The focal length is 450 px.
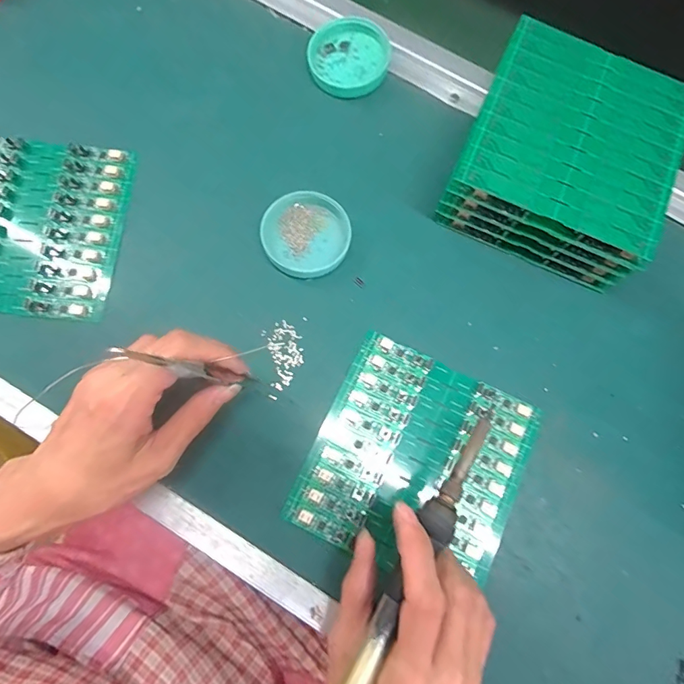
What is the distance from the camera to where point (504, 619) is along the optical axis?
277 mm

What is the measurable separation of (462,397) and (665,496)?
0.150 meters

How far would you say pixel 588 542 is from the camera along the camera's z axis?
293 millimetres

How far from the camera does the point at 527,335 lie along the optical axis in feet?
1.079

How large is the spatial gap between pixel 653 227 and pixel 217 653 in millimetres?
461

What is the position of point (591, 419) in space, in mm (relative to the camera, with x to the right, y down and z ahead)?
(174, 54, 312)

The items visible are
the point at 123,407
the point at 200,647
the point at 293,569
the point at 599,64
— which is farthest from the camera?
the point at 200,647

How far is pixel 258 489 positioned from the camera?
0.955 feet

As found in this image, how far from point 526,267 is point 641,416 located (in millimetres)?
133

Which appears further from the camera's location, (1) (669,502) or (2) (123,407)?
(1) (669,502)

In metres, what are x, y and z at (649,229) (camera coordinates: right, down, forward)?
(0.198, -0.073, 0.288)

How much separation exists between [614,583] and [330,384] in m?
0.225

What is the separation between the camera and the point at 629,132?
302 mm

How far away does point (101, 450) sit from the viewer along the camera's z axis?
8.97 inches

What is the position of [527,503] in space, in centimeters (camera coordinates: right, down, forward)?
(12.3, 10.8, 29.7)

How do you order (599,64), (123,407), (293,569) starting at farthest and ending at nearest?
1. (599,64)
2. (293,569)
3. (123,407)

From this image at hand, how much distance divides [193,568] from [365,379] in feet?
0.757

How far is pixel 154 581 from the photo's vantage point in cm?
37.1

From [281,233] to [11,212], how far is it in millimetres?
202

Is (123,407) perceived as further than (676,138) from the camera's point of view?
No

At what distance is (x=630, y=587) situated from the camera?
0.288 m

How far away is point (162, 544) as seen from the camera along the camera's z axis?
0.387m
